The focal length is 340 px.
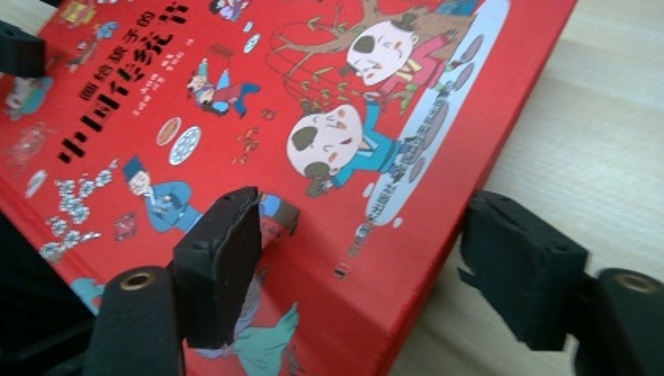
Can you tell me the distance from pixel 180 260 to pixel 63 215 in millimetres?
109

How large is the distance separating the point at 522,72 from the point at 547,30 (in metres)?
0.019

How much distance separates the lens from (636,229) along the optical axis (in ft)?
0.331

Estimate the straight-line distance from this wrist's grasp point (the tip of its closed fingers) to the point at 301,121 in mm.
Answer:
38

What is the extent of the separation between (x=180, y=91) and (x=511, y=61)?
0.124 meters

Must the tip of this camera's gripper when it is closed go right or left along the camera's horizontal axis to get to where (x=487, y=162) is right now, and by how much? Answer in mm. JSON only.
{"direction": "right", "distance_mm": 30}

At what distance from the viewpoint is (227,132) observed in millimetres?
127

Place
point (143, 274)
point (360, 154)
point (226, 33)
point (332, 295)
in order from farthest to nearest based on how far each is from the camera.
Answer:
1. point (226, 33)
2. point (360, 154)
3. point (332, 295)
4. point (143, 274)

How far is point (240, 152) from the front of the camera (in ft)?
0.394

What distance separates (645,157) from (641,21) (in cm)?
5.8

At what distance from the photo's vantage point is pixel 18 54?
15.8 cm

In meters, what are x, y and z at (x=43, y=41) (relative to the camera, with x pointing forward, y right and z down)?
(0.163, -0.139, -0.071)

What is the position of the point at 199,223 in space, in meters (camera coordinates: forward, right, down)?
(0.075, -0.029, 0.008)

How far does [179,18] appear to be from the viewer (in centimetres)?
15.9

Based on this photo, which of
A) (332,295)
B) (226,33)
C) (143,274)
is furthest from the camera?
(226,33)

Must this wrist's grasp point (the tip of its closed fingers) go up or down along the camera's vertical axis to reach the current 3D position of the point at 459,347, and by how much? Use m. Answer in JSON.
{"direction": "down", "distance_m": 0.043}

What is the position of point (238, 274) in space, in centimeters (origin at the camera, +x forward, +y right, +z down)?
(7.7, -2.1, 2.0)

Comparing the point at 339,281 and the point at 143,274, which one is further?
the point at 339,281

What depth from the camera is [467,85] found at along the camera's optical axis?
106mm

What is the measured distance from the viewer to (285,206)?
0.344ft

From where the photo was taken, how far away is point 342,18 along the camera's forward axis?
0.130m

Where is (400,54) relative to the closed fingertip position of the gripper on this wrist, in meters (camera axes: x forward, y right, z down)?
(0.005, 0.015, -0.055)

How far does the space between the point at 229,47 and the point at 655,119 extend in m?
0.158

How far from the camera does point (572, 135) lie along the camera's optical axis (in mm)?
118

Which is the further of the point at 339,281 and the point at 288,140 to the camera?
the point at 288,140

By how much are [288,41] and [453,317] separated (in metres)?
0.118

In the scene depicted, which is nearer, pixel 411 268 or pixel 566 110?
pixel 411 268
